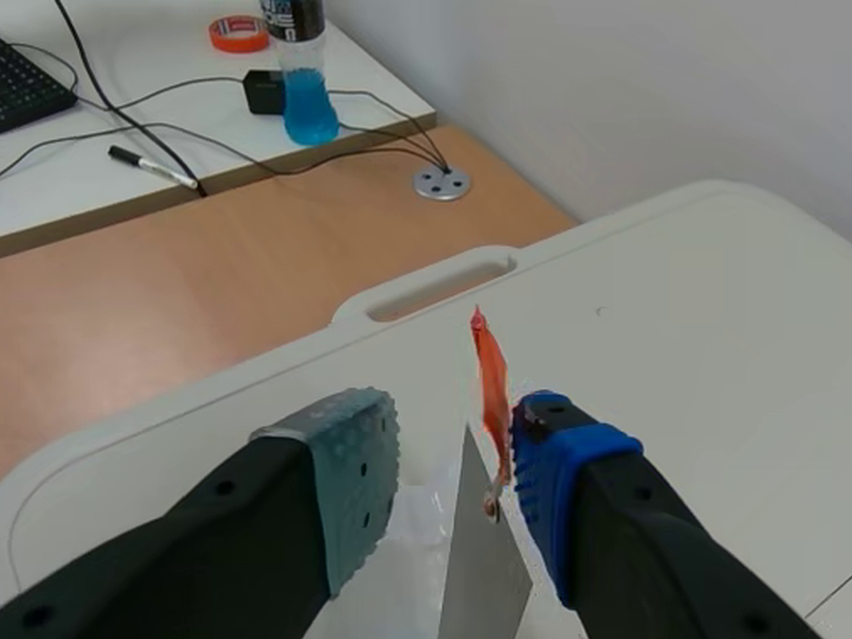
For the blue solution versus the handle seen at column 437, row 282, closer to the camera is the handle.
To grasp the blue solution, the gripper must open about 2in.
